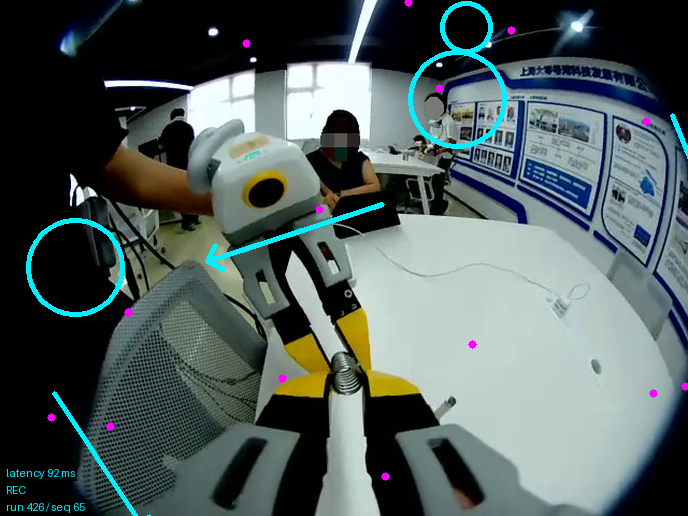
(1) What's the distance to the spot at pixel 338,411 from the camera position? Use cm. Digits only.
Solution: 22.4
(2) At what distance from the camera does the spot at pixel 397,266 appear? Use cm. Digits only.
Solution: 48.7
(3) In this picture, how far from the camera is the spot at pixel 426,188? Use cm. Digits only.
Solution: 227.0
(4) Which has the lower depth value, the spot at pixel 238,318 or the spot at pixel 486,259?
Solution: spot at pixel 238,318
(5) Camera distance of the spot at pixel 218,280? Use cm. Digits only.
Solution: 169.4
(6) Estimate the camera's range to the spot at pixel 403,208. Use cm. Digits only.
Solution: 246.4
